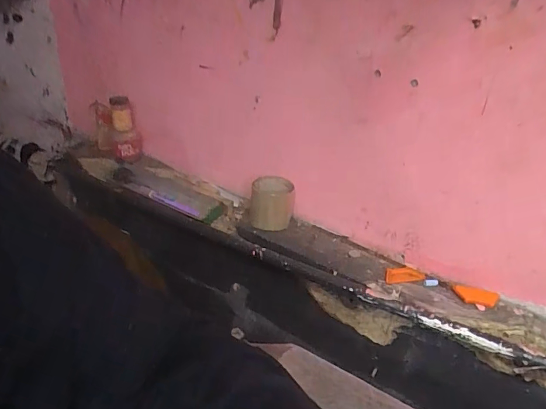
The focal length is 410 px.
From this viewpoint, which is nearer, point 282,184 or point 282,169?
point 282,184

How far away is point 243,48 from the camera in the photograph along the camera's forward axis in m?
0.87

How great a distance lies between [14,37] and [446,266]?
60.72 inches

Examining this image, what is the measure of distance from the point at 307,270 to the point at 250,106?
419 millimetres

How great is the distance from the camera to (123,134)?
3.899ft

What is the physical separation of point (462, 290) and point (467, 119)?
29.3 centimetres

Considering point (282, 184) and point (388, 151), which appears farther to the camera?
point (282, 184)

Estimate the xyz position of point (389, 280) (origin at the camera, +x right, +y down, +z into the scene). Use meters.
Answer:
(0.212, 0.139, 0.745)

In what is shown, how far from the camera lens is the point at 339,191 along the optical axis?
932 millimetres

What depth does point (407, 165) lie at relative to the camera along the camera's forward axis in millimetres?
771

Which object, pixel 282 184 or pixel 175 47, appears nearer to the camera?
pixel 282 184

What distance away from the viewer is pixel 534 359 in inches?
22.97

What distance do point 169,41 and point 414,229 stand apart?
29.46 inches

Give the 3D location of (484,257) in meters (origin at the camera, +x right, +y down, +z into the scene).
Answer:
(0.361, 0.090, 0.701)

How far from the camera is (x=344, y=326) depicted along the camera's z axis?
795mm

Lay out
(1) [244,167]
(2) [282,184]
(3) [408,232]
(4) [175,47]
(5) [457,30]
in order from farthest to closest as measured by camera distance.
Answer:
(1) [244,167]
(4) [175,47]
(2) [282,184]
(3) [408,232]
(5) [457,30]

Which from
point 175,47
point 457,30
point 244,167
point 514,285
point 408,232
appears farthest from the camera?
point 244,167

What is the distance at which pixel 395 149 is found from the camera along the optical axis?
0.78 meters

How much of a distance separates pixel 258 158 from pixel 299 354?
731 millimetres

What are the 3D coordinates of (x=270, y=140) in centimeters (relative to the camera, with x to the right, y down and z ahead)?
(-0.5, -15.9, 101.9)

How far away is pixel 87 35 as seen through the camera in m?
1.23

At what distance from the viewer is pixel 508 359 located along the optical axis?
624mm

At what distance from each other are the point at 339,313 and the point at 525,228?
13.95 inches
